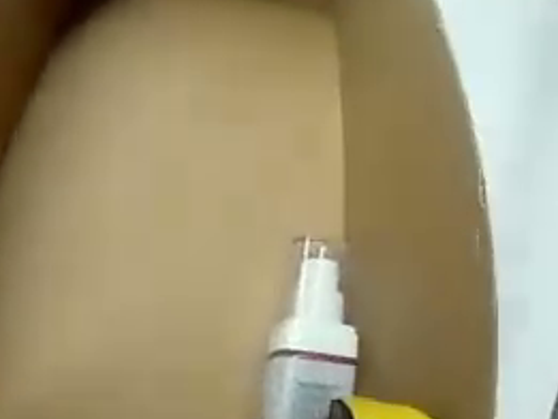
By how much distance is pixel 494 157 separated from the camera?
0.796ft

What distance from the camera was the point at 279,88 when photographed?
0.212 m

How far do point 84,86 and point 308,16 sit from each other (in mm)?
132

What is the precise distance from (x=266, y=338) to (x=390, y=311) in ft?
0.158

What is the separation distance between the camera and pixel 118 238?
0.161 m

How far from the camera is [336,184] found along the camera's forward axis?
0.197 m

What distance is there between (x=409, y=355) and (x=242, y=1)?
0.200m

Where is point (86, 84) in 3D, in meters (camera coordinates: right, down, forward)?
(-0.085, -0.058, 0.187)

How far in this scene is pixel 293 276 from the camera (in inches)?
6.84

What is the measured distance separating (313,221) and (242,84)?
0.073 metres

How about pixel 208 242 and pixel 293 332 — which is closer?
pixel 293 332

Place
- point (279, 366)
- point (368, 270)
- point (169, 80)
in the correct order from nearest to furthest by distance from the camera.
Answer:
point (279, 366), point (368, 270), point (169, 80)

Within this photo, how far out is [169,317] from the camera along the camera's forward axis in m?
0.154

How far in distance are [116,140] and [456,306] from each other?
0.471 feet

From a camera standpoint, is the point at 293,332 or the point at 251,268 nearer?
the point at 293,332

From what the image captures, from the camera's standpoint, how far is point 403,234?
14.1 centimetres

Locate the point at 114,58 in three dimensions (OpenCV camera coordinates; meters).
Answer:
(-0.075, -0.073, 0.197)

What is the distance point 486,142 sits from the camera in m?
0.246

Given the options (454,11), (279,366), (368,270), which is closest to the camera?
(279,366)

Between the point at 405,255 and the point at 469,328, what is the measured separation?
0.041 meters

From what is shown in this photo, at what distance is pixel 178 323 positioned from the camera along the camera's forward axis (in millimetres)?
154

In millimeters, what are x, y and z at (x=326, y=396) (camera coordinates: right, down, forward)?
(17, 57, 133)

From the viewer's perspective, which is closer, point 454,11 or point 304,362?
point 304,362
